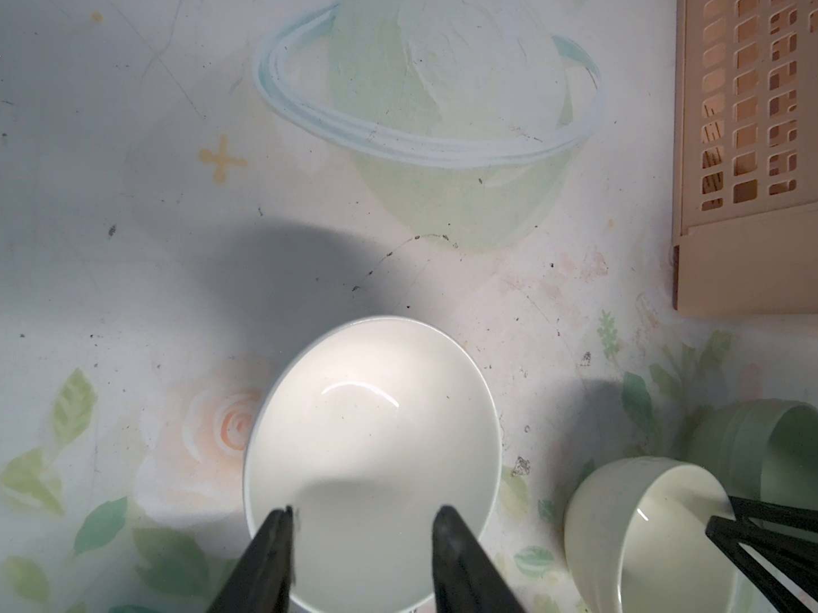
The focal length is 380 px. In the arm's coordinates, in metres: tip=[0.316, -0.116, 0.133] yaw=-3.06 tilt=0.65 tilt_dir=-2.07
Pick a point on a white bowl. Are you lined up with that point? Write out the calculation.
White bowl: at (647, 564)
Going straight down, the gripper lands at: (285, 418)
Offset right in the picture ~ 0.264 m
Offset up in the picture ~ -0.122 m
Picture right, in the arm's axes = (cos(yaw), sin(yaw)) = (cos(-3.06), sin(-3.06)) = (-0.997, -0.082)
Picture up, in the arm's axes = (-sin(yaw), cos(yaw)) = (0.082, -0.997)
Move = offset right * picture right + offset up * picture up = 0.264 * (-0.997, -0.082) + (-0.122) * (0.082, -0.997) = (-0.273, 0.100) m
New position = tip + move = (0.316, -0.116) + (-0.273, 0.100) = (0.043, -0.016) m
Length of the move = sqrt((-0.273)**2 + 0.100**2) = 0.291 m
Lined up (within 0.02 m)? 0.291 >= 0.02, so no
